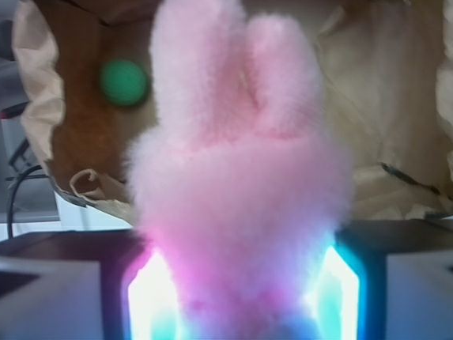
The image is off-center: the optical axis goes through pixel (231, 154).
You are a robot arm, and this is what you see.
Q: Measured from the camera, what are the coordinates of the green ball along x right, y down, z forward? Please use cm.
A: (-9.4, -6.3, 22.4)
